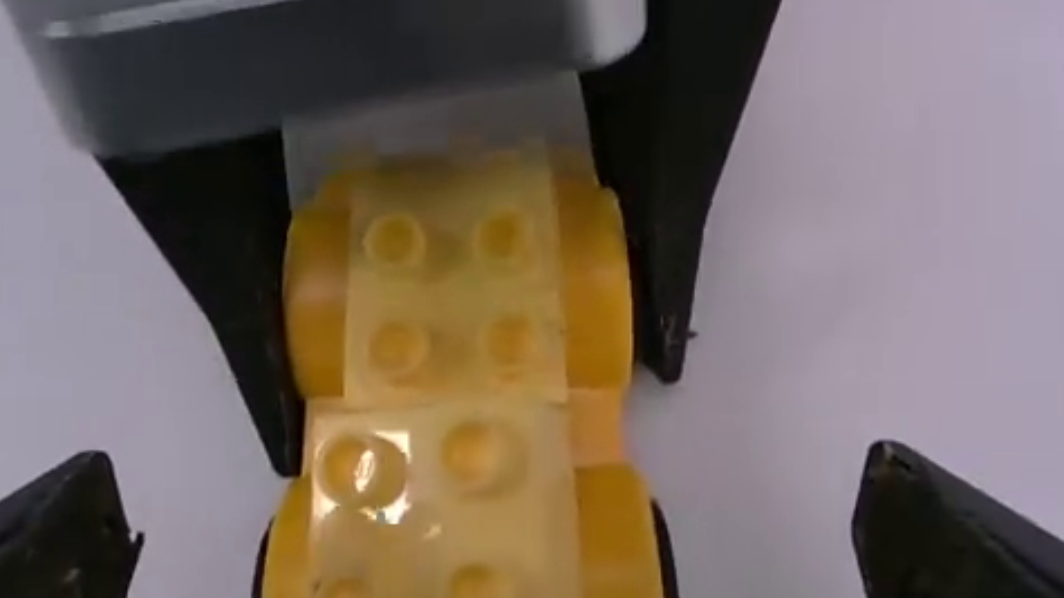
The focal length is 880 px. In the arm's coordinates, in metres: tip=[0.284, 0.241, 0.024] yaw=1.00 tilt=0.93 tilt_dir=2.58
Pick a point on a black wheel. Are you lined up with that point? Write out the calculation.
Black wheel: pixel (659, 522)
Where the gripper would land if lowered straight down: (494, 518)
Gap right in the picture ≈ 0.024 m
Gap up in the picture ≈ 0.001 m
Picture right, in the arm's axes = (cos(yaw), sin(yaw)) = (cos(1.00), sin(1.00)) = (0.540, 0.841)
Picture up, in the arm's axes = (-sin(yaw), cos(yaw)) = (-0.841, 0.540)
Move = gap right × picture right + gap up × picture up = 0.024 × (0.540, 0.841) + 0.001 × (-0.841, 0.540) = (0.012, 0.021) m
Target = tip + move = (0.284, 0.241) + (0.012, 0.021) = (0.296, 0.262) m
Distance to move = √(0.012² + 0.021²) = 0.024 m
Lined up (within 0.02 m)? 0.024 ≥ 0.02, so no
